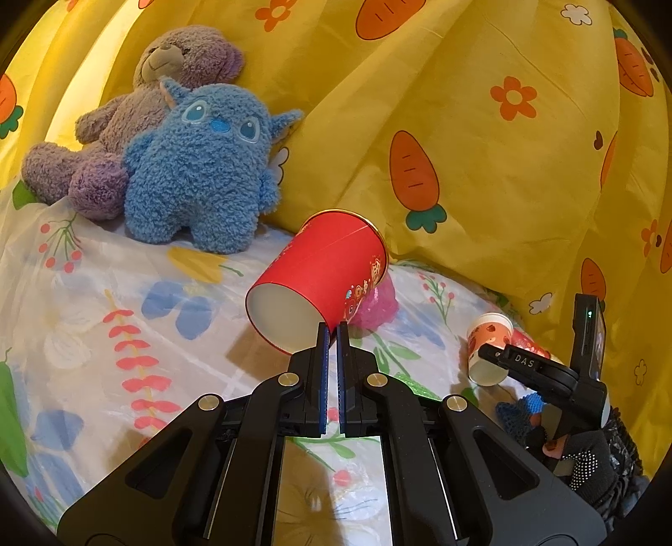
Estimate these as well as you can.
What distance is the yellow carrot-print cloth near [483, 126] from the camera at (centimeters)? approximately 30.0 cm
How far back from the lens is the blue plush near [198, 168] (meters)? approximately 0.220 m
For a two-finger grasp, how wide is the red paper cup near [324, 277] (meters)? approximately 0.053 m
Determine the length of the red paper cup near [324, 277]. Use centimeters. approximately 9.9 cm
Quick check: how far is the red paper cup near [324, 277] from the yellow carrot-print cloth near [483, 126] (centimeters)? approximately 36.9 cm
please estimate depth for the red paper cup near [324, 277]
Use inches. approximately 5.0 in
